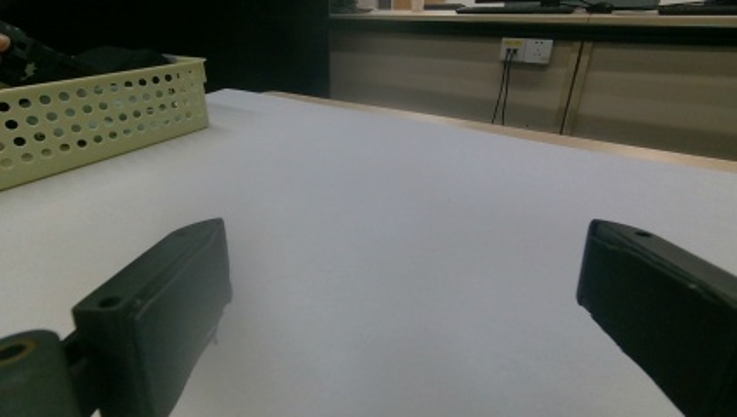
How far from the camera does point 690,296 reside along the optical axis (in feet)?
0.213

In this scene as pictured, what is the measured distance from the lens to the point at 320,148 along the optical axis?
0.409 meters

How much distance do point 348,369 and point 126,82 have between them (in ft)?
1.301

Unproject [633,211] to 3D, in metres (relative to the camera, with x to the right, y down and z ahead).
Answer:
(0.198, 0.002, 0.279)

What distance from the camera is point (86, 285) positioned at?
226mm

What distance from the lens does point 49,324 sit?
0.654ft

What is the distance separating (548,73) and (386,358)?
1.432m

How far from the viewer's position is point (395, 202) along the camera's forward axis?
0.304m

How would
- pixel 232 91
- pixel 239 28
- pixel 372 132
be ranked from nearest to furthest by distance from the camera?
pixel 372 132 → pixel 232 91 → pixel 239 28

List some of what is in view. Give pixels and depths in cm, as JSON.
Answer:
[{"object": "basket", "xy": [86, 113], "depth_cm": 37.3}, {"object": "white tabletop", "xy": [418, 174], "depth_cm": 34.7}]

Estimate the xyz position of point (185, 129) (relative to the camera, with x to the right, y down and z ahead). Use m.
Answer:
(-0.226, -0.097, 0.465)

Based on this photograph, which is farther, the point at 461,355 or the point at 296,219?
the point at 296,219

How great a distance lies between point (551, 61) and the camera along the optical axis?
1.316 meters

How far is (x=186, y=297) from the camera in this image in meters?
0.069

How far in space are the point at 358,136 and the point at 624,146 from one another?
1.039ft

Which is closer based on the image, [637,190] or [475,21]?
[637,190]

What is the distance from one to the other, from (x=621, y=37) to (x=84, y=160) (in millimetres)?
1182

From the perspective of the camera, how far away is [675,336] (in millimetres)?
68
